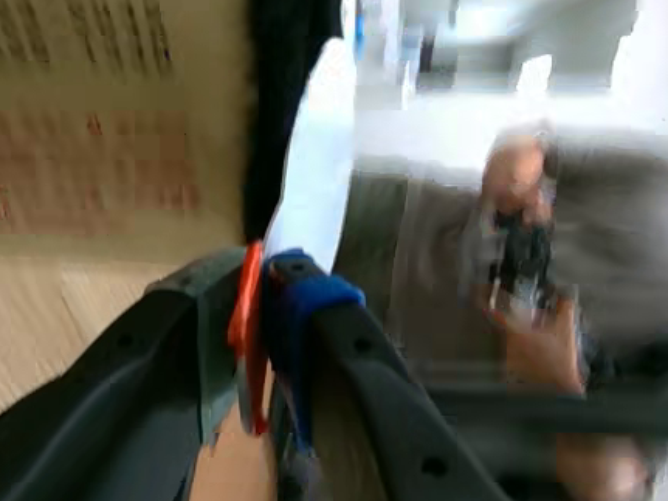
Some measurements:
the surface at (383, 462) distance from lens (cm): 6
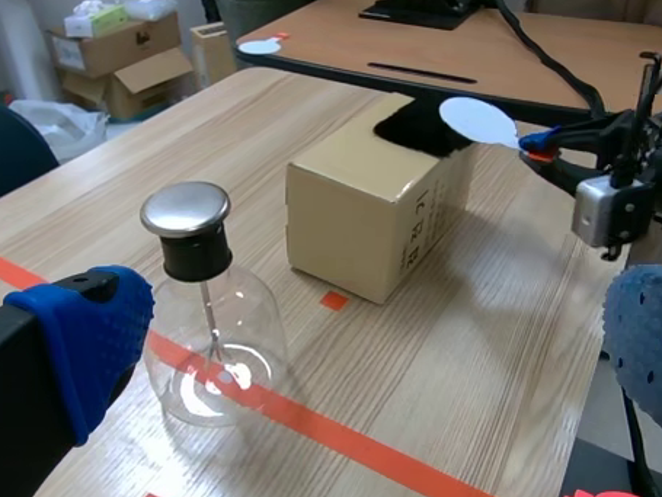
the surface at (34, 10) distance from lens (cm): 221
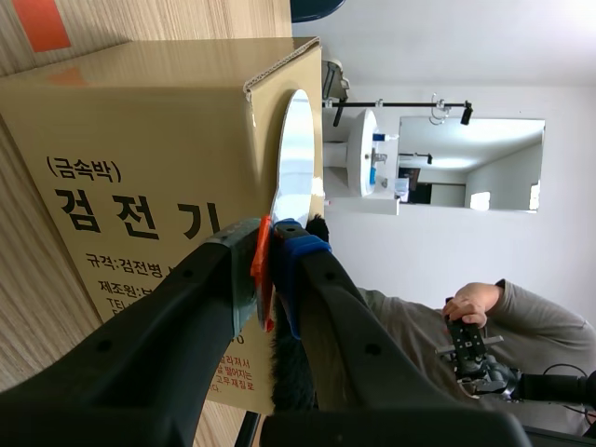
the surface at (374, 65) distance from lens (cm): 209
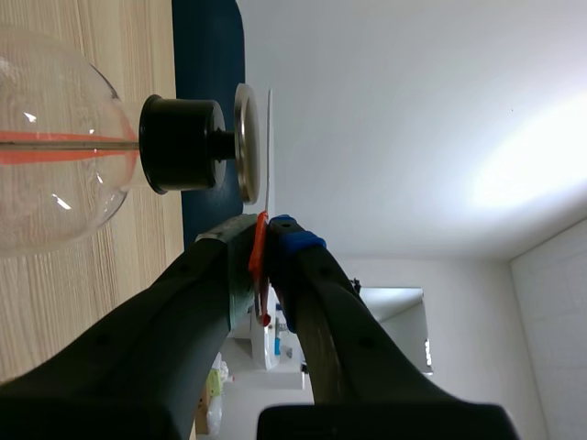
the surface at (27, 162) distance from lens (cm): 12
